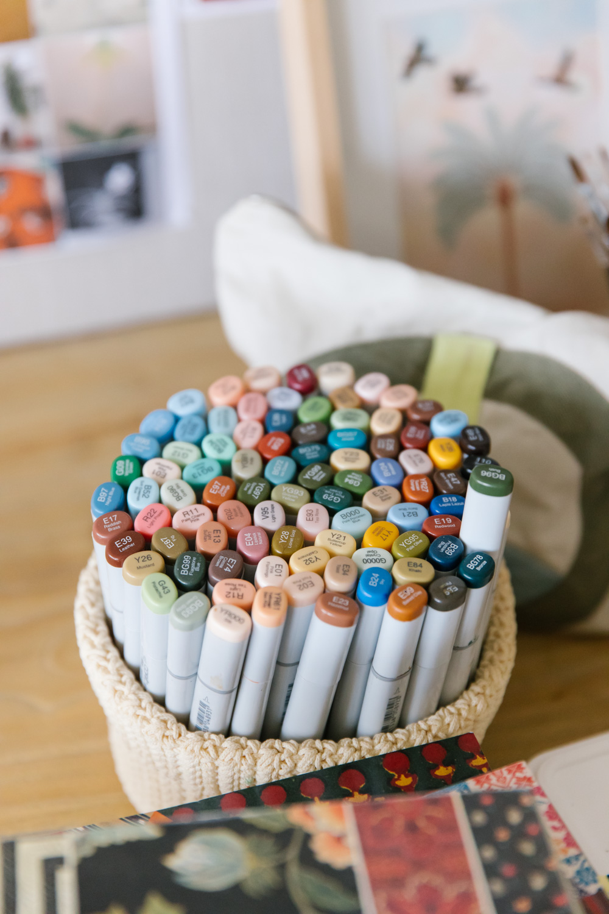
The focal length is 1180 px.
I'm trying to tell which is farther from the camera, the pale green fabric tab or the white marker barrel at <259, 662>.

The pale green fabric tab.

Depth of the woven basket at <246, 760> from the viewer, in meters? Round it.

0.47 m.

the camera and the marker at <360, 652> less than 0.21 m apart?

No.

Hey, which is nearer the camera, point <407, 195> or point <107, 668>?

Point <107, 668>.

